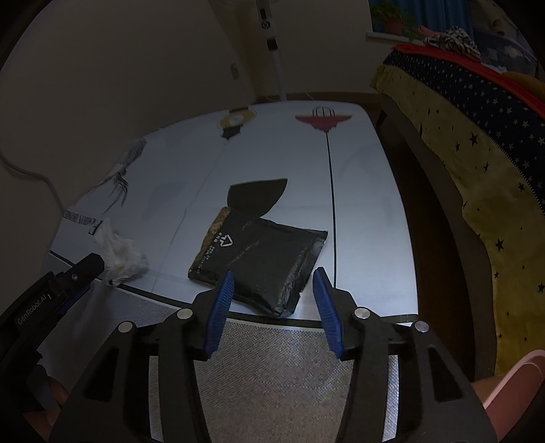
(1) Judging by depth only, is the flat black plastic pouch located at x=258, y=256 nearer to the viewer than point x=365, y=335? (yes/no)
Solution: No.
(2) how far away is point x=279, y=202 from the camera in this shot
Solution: About 172 mm.
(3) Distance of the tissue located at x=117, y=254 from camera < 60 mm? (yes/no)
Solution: No.
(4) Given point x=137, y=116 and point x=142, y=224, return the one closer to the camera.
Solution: Point x=142, y=224.
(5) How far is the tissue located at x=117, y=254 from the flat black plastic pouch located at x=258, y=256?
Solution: About 126 mm.
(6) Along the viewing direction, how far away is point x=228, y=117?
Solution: About 310 mm.
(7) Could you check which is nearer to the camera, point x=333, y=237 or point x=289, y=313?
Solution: Point x=289, y=313.
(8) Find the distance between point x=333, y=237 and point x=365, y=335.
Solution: About 84 mm.
